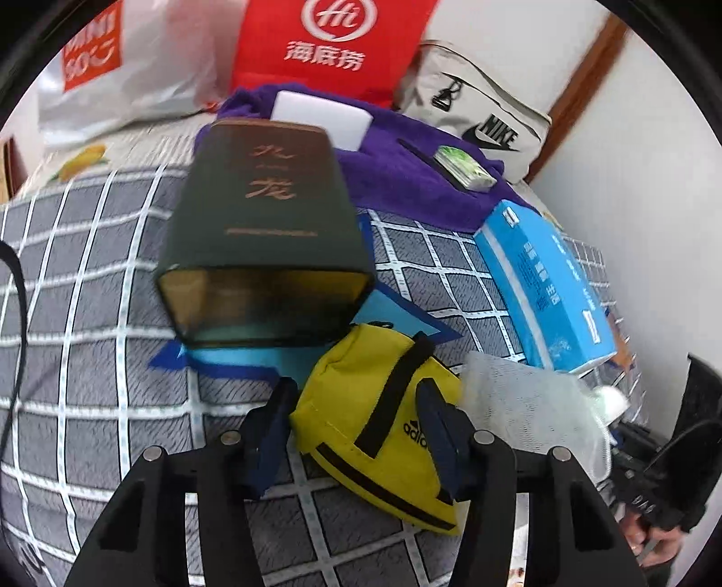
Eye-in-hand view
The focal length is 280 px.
(1) how far away is pixel 472,294 from pixel 585,346
A: 10 cm B: 5 cm C: 19 cm D: 36 cm
Solution: A: 10 cm
(2) How far is pixel 447,517 from pixel 147,178?
A: 43 cm B: 70 cm C: 16 cm D: 26 cm
Solution: D: 26 cm
(3) what is distance of pixel 228,264 to the camera
A: 25 cm B: 14 cm C: 8 cm
Solution: C: 8 cm
(4) Q: distance between pixel 155,144 and pixel 228,264?
A: 155 cm B: 46 cm C: 25 cm D: 84 cm
Solution: C: 25 cm
(5) Distance of pixel 585,346 from the lens?
A: 7 cm B: 14 cm
Solution: B: 14 cm
(6) Need depth of pixel 447,517 from the camera.
A: 3 cm B: 15 cm C: 9 cm D: 5 cm
Solution: C: 9 cm
(7) What's the camera's distance to pixel 155,144?
A: 6 cm B: 4 cm C: 11 cm D: 18 cm
Solution: D: 18 cm
(8) Is pixel 472,294 nearer to the point the photo was taken from than pixel 342,320?
A: No B: Yes
Solution: A: No
